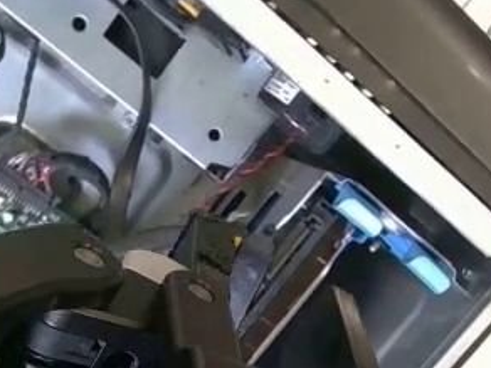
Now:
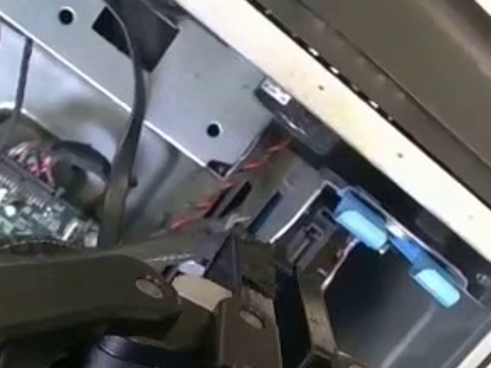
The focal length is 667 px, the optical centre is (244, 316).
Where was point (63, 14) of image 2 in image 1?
[76, 21]
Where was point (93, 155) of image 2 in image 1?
[90, 166]
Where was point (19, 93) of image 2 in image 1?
[21, 107]
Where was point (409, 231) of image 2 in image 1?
[403, 222]
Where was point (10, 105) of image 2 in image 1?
[11, 118]
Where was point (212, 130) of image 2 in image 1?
[213, 134]
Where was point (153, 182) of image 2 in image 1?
[147, 195]
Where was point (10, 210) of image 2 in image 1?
[7, 218]
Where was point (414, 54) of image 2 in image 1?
[410, 54]
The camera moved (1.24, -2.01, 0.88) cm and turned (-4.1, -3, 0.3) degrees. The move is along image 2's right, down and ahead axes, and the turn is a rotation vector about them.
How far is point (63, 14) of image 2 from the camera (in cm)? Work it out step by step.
In image 1: (76, 21)
Lens distortion: small
With the camera's turn undone = (76, 21) rotated by (4.1, 3, -0.3) degrees = (106, -33)
Disparity in y = -33 - 14 = -47 px
Pixels from centre = -33 - 316 = -349 px
Depth = (focal length · move down - pixels from centre · move ahead) / disparity = (667 · (-2.01) - (-349) · 0.88) / (-47) = (-1340.67 - (-307.12)) / (-47) = -1033.55 / (-47) = 22.0 cm
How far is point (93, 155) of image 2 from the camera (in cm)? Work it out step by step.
In image 1: (90, 166)
Lens distortion: small
With the camera's turn undone = (90, 166) rotated by (4.1, 3, -0.3) degrees = (123, 118)
Disparity in y = 118 - 155 = -37 px
Pixels from centre = 118 - 316 = -198 px
Depth = (focal length · move down - pixels from centre · move ahead) / disparity = (667 · (-2.01) - (-198) · 0.88) / (-37) = (-1340.67 - (-174.24)) / (-37) = -1166.43 / (-37) = 31.5 cm
